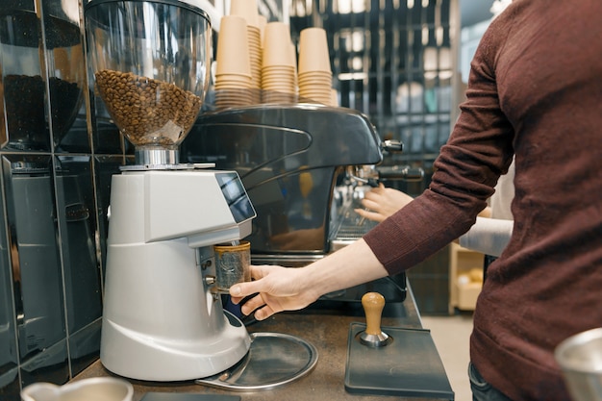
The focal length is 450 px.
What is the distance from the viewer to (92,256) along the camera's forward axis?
827 mm

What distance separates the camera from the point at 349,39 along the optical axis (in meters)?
3.13

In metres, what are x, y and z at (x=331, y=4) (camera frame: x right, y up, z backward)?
(0.21, 1.36, -3.13)

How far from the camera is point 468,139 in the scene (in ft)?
2.11

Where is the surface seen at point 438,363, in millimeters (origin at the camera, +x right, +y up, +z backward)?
(224, -267, -737)

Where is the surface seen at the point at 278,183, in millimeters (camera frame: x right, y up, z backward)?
(-49, 38, -985)

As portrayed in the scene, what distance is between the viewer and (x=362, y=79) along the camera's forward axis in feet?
10.3

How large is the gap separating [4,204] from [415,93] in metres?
2.83

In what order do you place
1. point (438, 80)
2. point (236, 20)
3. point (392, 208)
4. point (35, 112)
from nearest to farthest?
point (35, 112) < point (392, 208) < point (236, 20) < point (438, 80)

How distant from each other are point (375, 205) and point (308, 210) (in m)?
0.15

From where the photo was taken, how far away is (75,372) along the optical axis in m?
0.77

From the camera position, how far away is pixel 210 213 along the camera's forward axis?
661 mm

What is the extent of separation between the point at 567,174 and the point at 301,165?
1.82ft

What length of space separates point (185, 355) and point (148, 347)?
0.18 feet

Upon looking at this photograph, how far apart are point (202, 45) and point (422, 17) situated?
8.76 ft

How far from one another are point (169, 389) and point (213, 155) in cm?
51

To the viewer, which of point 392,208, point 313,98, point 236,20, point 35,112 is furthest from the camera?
point 313,98

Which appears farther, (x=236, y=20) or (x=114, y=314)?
(x=236, y=20)

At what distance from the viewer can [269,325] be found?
3.07 feet

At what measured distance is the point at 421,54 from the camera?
3066 mm

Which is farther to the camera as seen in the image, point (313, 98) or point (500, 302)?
point (313, 98)

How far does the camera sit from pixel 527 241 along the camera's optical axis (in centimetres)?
55

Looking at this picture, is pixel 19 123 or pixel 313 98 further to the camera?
pixel 313 98
